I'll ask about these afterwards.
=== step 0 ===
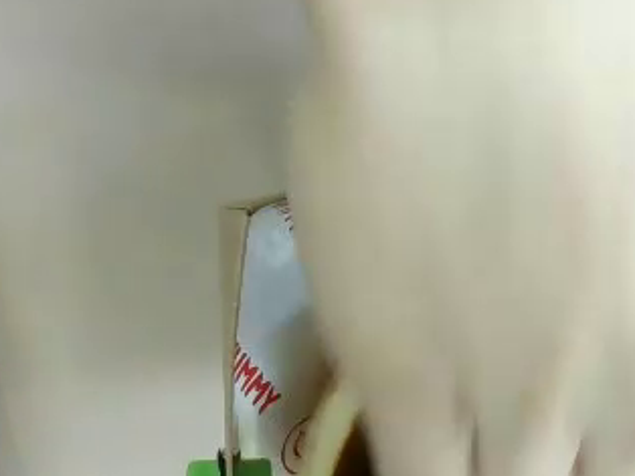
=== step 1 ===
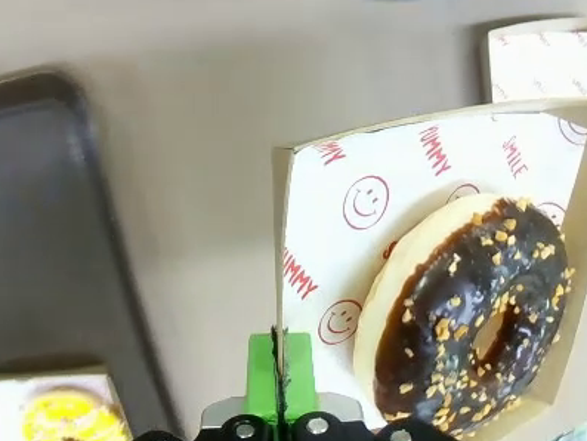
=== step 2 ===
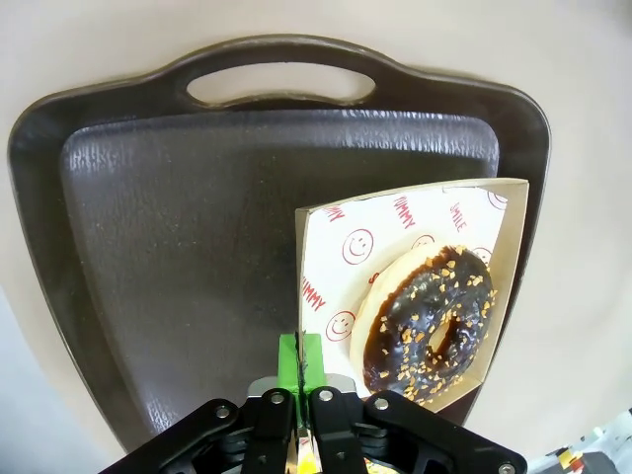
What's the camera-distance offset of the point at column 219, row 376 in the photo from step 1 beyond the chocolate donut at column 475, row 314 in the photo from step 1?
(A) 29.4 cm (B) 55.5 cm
(A) 29.4 cm
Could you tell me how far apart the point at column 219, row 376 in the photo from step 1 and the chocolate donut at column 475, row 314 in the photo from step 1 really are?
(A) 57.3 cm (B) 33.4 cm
(B) 33.4 cm
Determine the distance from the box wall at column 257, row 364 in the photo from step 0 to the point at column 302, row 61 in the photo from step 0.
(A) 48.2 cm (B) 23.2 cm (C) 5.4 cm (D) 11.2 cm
(B) 23.2 cm
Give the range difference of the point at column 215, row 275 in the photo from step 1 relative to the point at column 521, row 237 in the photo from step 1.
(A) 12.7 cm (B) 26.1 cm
(B) 26.1 cm
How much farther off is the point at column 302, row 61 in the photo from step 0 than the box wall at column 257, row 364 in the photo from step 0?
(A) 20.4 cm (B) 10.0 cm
(A) 20.4 cm
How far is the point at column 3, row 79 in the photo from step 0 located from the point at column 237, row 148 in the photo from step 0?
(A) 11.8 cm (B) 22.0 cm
(A) 11.8 cm
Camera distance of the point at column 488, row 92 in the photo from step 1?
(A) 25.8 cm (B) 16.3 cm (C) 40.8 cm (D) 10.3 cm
(C) 40.8 cm
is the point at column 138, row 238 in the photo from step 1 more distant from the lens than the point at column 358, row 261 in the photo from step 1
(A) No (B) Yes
(B) Yes
